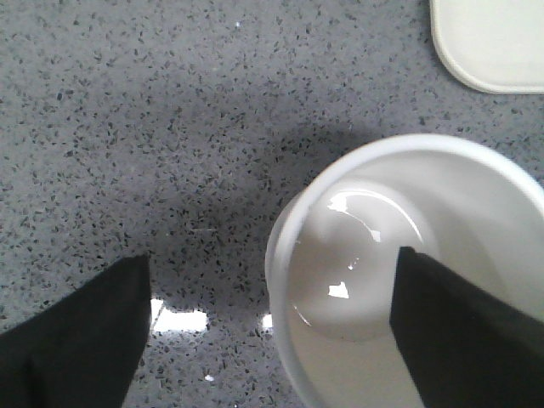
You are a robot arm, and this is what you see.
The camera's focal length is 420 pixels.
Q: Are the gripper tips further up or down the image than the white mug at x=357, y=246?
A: down
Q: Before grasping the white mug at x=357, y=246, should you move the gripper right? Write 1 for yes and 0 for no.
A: 1
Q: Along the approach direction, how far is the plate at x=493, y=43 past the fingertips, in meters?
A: 0.133
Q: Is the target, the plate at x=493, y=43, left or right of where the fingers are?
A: right
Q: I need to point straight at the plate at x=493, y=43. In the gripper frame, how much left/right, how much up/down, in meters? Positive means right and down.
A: [0.117, -0.064]
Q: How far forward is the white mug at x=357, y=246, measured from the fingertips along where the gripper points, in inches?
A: 3.4
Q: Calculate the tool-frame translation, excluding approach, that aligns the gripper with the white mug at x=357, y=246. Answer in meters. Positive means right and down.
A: [0.043, 0.029]
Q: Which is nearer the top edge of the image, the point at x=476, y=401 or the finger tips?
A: the finger tips
